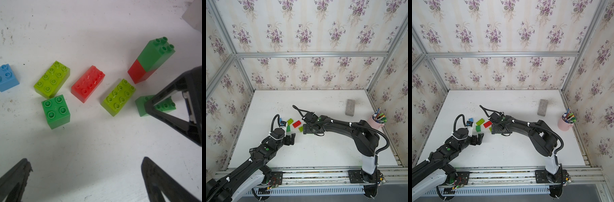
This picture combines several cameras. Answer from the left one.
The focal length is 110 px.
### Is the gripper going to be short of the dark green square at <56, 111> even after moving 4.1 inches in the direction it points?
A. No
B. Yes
A

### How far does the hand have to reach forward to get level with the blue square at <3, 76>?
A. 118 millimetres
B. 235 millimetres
A

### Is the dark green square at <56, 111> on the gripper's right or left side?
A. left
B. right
A

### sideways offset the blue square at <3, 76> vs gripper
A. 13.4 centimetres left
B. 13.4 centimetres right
A

